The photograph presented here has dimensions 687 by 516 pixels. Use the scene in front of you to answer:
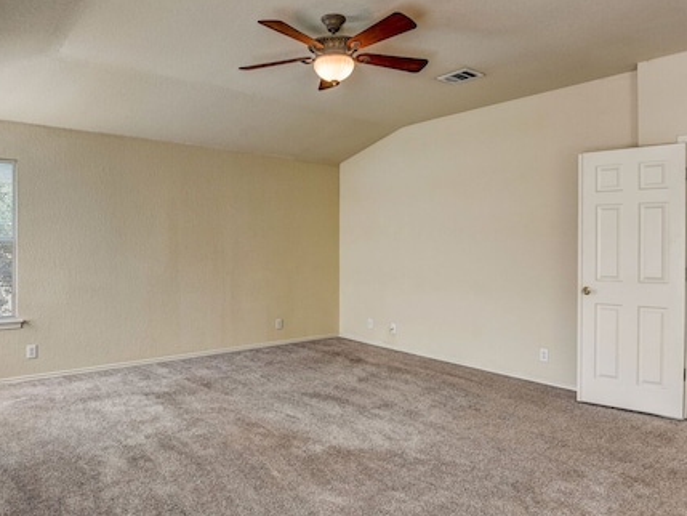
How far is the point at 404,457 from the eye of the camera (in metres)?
3.11

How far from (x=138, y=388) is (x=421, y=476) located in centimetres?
280

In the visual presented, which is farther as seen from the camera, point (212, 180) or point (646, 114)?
point (212, 180)

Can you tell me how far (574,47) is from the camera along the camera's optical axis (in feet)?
12.1

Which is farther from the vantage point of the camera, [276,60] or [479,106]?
[479,106]

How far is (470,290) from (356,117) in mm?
2252

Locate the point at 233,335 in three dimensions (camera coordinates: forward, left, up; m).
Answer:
(6.07, 1.33, -0.93)

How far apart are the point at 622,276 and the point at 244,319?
159 inches

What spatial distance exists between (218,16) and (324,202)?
395 centimetres

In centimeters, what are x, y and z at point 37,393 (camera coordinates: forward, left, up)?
(430, 264, -116)

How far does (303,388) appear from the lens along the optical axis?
15.0ft

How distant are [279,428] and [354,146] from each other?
3967 mm

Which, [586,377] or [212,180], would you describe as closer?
[586,377]

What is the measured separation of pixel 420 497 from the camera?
8.60 feet

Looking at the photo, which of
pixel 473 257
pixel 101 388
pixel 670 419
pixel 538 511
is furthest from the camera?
pixel 473 257

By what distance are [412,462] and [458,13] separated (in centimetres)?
273

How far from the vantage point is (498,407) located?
160 inches

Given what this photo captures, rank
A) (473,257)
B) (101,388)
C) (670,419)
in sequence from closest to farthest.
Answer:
1. (670,419)
2. (101,388)
3. (473,257)

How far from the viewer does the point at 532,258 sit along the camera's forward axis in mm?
4930

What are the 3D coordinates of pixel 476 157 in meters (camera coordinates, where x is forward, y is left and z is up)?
(5.35, -1.39, 1.05)

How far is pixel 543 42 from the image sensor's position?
3581 mm

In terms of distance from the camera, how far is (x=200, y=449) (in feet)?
10.5

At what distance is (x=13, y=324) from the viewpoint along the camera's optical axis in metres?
4.60
